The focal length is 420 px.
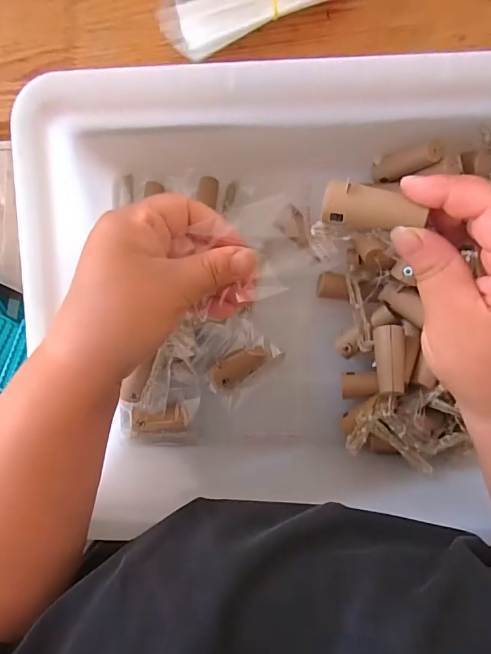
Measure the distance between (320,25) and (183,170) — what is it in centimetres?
13.2

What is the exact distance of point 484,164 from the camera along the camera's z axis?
318mm

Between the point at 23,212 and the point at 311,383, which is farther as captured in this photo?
the point at 311,383

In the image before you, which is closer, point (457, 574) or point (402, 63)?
point (457, 574)

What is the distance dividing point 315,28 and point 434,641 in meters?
0.330

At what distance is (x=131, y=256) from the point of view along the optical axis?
0.212 meters

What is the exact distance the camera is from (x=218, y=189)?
34.9 centimetres

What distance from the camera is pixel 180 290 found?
222mm

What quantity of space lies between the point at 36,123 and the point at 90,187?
7.4cm

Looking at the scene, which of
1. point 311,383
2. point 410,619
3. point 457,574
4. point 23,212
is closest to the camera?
point 410,619

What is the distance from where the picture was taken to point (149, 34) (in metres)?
0.280

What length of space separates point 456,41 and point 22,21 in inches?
10.96

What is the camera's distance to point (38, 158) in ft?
0.806

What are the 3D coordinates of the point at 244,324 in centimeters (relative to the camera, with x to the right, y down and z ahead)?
(-0.3, -0.1, 35.7)

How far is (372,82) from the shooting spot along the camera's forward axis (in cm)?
25.7

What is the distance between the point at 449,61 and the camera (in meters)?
0.245

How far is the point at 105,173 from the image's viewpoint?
1.107 feet

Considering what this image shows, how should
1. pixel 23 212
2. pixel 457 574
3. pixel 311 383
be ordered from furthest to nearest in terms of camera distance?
pixel 311 383 → pixel 23 212 → pixel 457 574

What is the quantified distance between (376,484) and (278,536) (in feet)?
0.520

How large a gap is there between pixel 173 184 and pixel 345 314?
179 mm

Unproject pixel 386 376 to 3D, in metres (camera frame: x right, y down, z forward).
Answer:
(0.101, 0.037, 0.319)

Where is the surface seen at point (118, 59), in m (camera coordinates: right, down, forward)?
(-0.085, -0.174, 0.280)
